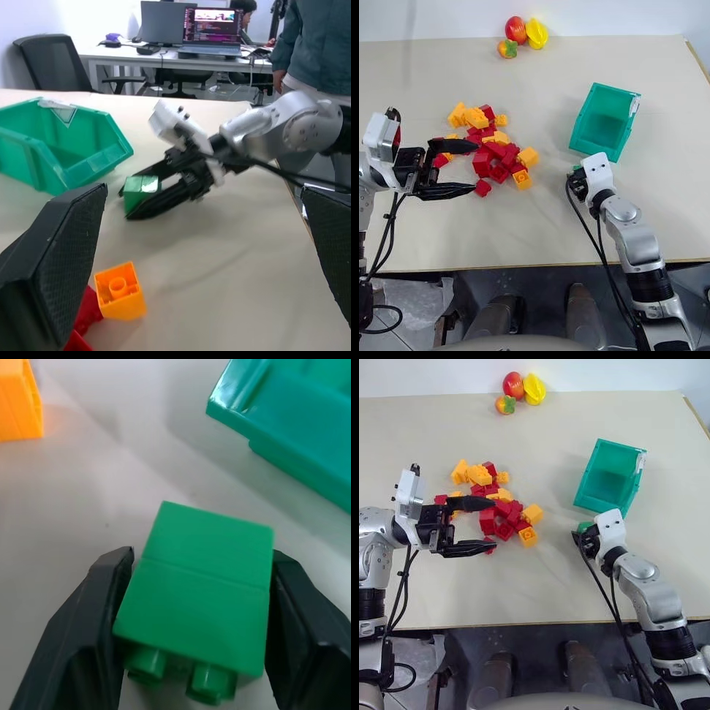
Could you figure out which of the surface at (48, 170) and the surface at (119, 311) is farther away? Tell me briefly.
the surface at (48, 170)
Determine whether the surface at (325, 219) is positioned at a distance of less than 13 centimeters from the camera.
Yes.
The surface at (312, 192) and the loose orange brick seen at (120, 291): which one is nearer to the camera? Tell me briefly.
The surface at (312, 192), I think.
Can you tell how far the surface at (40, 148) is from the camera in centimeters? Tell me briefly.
32 centimeters from the camera.
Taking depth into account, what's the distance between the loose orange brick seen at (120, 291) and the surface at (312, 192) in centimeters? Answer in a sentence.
My estimate is 16 centimeters.
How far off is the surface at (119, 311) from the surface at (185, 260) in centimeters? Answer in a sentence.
It's about 8 centimeters.
